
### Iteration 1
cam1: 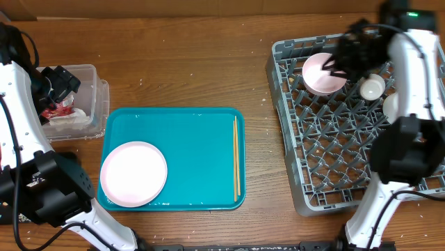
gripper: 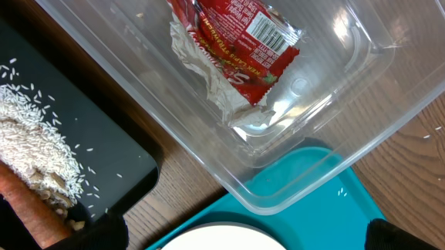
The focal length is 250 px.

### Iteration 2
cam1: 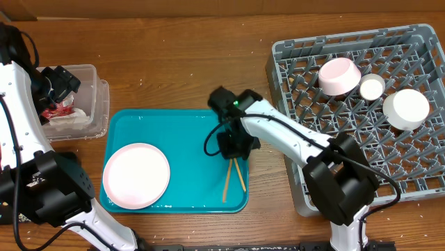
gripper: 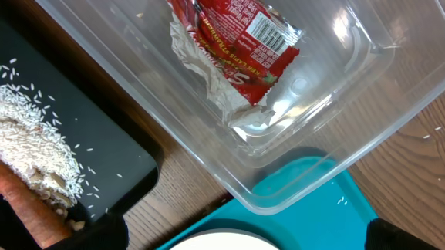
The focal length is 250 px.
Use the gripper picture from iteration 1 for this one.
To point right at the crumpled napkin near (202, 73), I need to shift 3.9 centimeters to the left and 2.8 centimeters up.
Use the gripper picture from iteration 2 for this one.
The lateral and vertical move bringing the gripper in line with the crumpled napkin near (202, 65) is 3.9 centimeters to the left and 3.4 centimeters up.
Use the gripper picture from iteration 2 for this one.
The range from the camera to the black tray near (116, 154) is 26.9 centimeters.
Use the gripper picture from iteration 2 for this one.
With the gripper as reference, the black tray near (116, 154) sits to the left.
